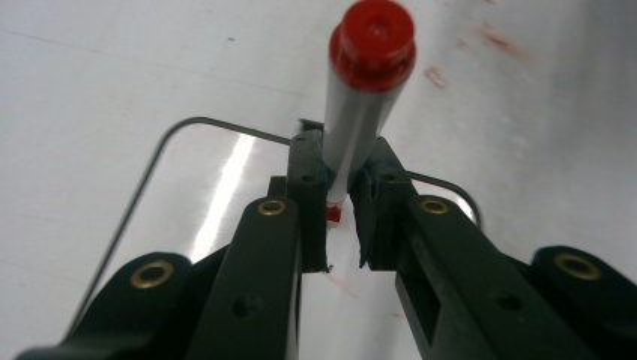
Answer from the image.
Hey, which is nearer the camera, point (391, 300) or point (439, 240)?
Point (439, 240)
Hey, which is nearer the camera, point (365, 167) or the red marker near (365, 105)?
The red marker near (365, 105)
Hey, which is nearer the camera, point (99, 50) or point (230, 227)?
Point (230, 227)
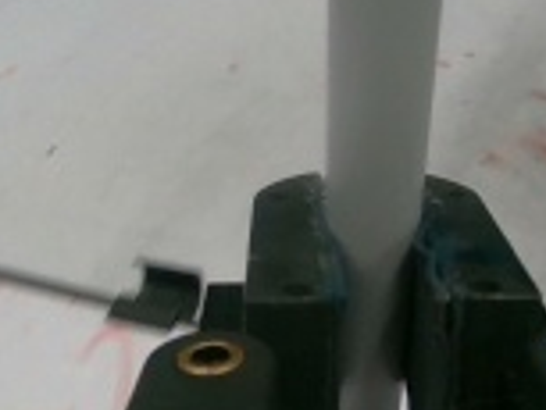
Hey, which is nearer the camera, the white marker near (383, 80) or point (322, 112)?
The white marker near (383, 80)
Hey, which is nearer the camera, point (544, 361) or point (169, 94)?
Point (544, 361)
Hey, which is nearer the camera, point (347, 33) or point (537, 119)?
Point (347, 33)
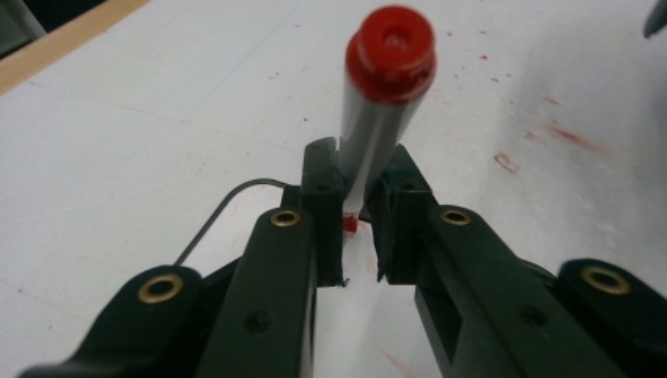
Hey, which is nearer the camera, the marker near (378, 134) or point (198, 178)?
The marker near (378, 134)
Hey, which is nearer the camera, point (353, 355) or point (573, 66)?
Point (353, 355)
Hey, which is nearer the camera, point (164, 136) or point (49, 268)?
Point (49, 268)
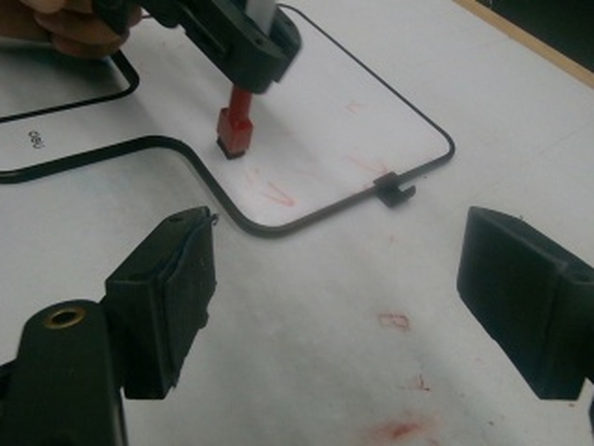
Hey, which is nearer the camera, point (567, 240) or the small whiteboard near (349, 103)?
Point (567, 240)
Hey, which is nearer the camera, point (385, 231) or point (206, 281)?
Point (206, 281)
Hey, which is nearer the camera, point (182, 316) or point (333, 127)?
Point (182, 316)
